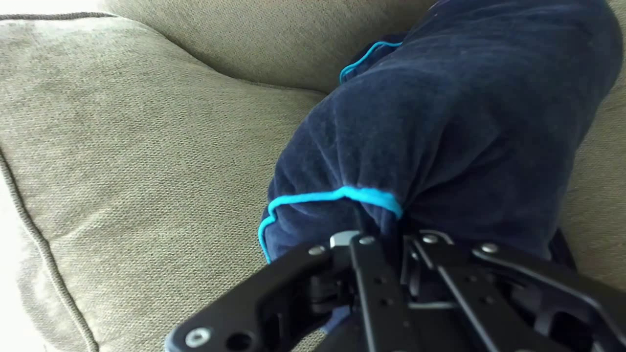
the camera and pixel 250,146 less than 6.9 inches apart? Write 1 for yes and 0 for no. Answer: 0
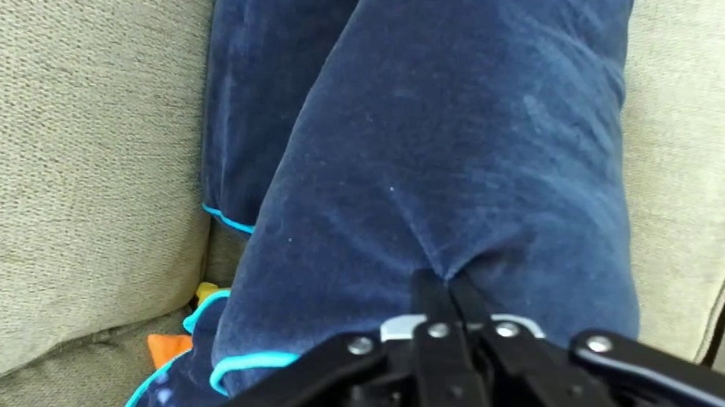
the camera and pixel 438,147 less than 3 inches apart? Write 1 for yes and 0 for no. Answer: 0
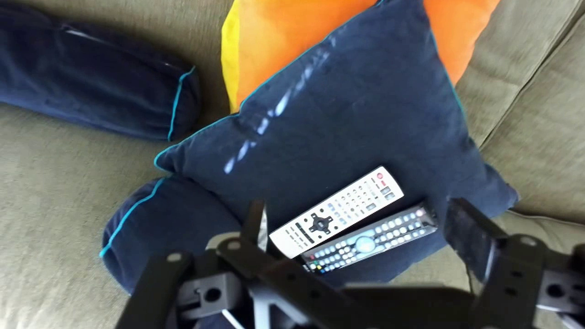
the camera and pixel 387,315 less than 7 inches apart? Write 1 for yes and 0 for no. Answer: 1
